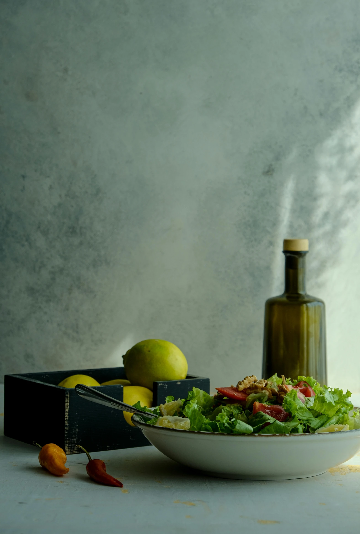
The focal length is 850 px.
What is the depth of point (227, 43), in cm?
171.9
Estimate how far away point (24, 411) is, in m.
1.10
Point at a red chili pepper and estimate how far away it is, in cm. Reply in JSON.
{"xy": [100, 471], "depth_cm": 92.4}
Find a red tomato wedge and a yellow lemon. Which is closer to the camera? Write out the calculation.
Red tomato wedge: at (271, 411), depth: about 92.8 cm
Yellow lemon: at (154, 362), depth: about 113.9 cm
Comparison: 92.8 < 113.9
Closer to the camera: red tomato wedge
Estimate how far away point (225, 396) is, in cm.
99.1
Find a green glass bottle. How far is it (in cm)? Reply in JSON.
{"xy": [295, 323], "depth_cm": 131.4}
